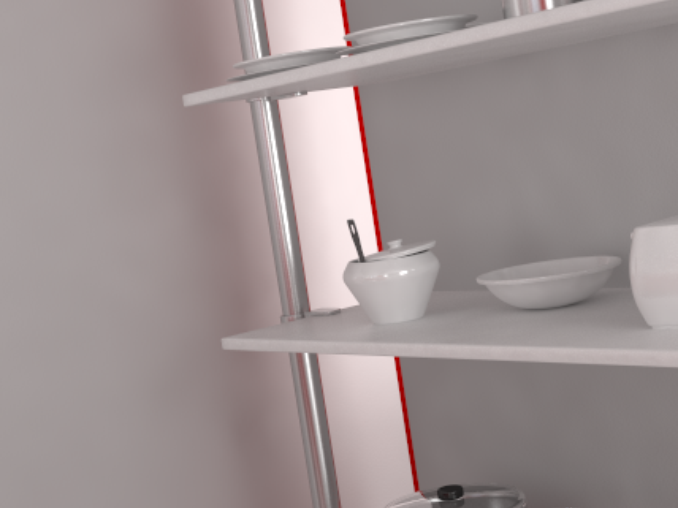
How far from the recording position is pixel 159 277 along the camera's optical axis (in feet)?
11.3

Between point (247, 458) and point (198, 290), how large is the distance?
0.45m

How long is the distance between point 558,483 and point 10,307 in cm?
129

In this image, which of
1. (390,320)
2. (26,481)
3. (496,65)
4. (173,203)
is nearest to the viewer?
(390,320)

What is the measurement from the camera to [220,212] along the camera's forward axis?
3560 mm

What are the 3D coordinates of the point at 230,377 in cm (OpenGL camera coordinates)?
(-27, -31, -356)

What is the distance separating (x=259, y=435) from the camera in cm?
361

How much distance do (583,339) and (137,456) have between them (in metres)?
1.51

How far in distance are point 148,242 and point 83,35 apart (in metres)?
0.52

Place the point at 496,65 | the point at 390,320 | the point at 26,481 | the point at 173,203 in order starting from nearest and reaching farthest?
the point at 390,320
the point at 496,65
the point at 26,481
the point at 173,203

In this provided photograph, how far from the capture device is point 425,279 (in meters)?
2.71

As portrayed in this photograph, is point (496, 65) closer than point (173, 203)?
Yes

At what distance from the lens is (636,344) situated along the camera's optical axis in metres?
2.09

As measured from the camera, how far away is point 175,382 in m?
3.46

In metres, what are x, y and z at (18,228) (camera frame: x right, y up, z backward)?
(-0.74, 0.06, -3.22)

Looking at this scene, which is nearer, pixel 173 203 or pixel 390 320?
pixel 390 320

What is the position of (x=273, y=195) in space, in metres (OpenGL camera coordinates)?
(-0.15, 0.13, -3.10)

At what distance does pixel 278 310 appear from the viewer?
12.0ft

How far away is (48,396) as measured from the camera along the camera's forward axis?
325cm

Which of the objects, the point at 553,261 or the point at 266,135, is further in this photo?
the point at 266,135

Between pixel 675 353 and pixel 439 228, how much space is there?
1.26m

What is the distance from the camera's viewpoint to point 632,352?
2.05 metres

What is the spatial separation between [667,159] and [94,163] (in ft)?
4.55
